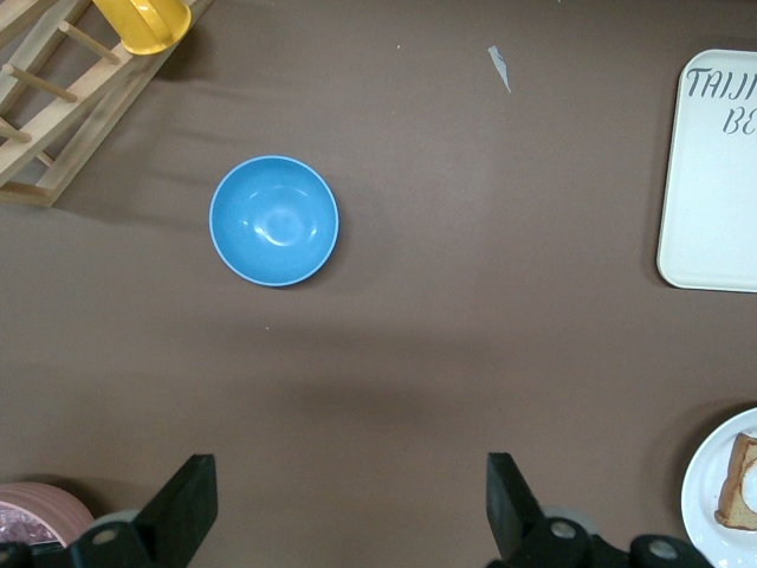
Measured sideways from the fingers, the position of the yellow cup is 20.1 centimetres to the left.
The left/right displacement of the blue bowl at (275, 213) relative to the tool tip is 10.9 centimetres to the left.
The camera sees the yellow cup at a depth of 41.0 centimetres.
